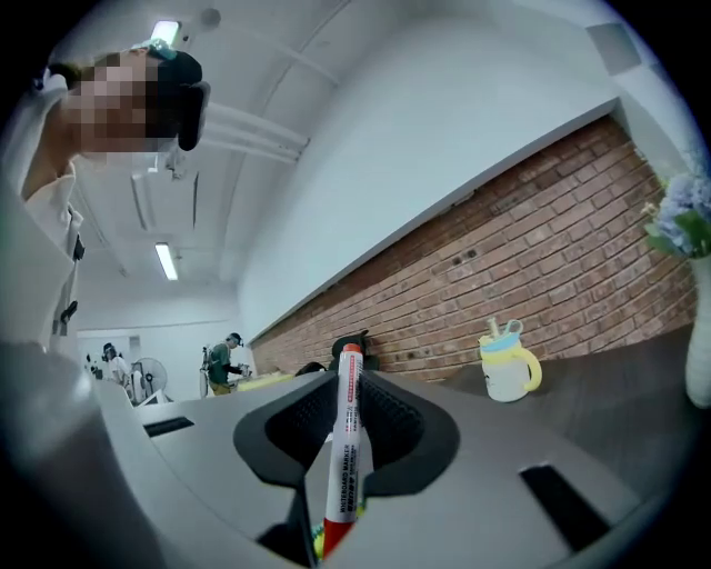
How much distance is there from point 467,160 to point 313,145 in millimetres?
1349

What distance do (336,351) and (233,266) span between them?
10.916 ft

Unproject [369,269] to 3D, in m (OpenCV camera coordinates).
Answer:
(0.114, -0.115, 1.039)

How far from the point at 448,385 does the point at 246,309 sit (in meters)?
3.436

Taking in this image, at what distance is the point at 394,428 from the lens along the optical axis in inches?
2.74

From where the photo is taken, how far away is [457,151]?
20.37 inches

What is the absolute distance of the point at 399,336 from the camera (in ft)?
2.932

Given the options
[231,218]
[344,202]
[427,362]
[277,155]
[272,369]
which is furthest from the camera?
[272,369]

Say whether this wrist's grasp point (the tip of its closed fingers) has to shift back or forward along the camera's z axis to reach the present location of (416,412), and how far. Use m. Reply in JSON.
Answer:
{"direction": "back", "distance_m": 0.047}

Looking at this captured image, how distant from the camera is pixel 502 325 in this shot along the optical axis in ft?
1.769

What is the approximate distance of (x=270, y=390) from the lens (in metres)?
0.072

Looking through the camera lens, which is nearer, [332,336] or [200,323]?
[332,336]

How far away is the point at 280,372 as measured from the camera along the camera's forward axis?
1995 millimetres

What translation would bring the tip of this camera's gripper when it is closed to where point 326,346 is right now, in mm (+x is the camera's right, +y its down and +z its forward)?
(-206, 444, 1267)

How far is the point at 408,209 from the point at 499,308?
22.95 inches

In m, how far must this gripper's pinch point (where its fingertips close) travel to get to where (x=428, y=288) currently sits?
0.777

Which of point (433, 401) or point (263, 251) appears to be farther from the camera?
point (263, 251)

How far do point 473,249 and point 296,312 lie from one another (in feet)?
5.362

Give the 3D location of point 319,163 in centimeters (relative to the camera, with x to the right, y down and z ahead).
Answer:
(-25.9, -101.4, 117.4)

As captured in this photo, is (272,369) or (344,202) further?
(272,369)

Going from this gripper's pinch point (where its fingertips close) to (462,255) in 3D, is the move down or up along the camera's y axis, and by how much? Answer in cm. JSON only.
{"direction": "up", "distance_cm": 19.9}

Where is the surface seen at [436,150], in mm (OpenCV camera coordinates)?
(382, -618, 580)

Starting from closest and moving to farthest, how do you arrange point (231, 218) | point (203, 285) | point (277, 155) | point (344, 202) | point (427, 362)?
point (427, 362), point (344, 202), point (277, 155), point (231, 218), point (203, 285)

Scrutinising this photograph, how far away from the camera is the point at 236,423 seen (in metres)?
0.043

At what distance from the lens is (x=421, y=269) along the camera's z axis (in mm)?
803

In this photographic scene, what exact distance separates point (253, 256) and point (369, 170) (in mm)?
2288

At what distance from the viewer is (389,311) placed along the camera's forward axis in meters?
0.942
